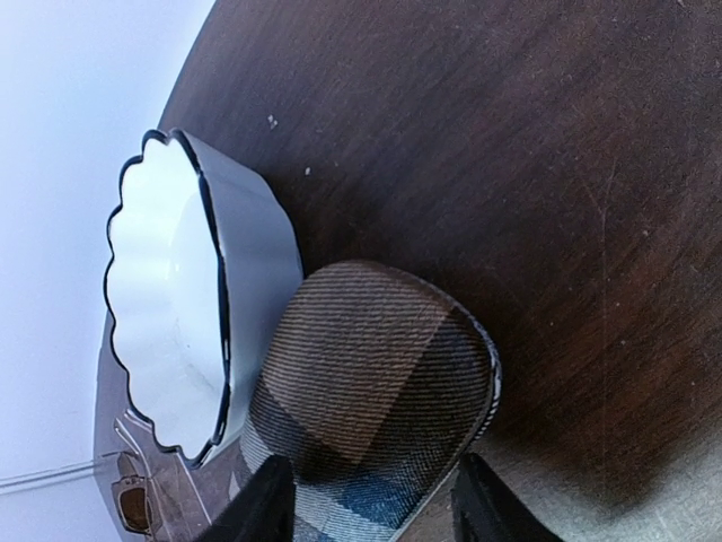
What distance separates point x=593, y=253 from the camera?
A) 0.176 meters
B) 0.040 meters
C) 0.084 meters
C
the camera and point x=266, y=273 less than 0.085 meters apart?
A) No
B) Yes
A
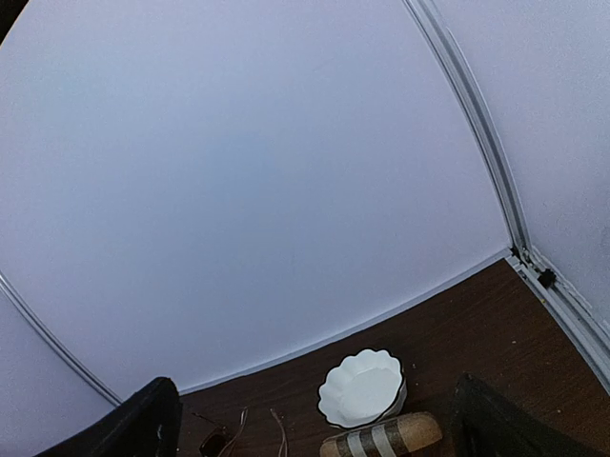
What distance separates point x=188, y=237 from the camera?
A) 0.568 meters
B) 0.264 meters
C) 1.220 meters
A
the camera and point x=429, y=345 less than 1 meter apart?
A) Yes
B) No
A
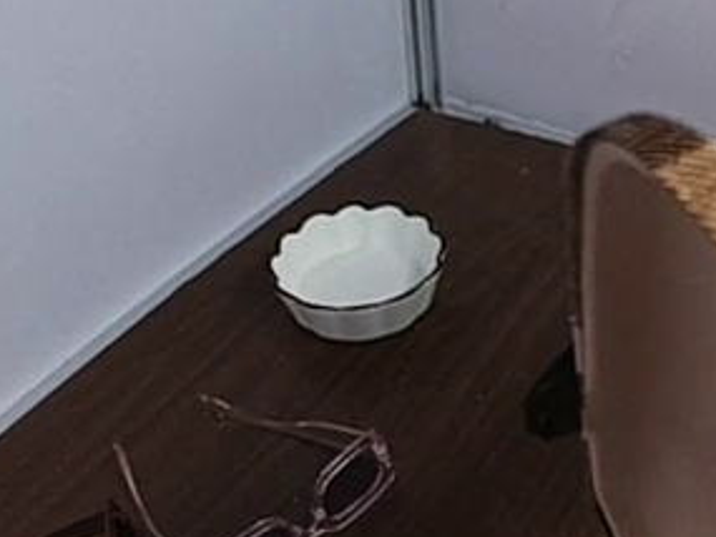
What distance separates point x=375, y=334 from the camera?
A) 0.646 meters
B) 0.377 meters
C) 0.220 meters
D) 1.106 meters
A
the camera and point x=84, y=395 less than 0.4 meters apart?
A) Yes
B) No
B
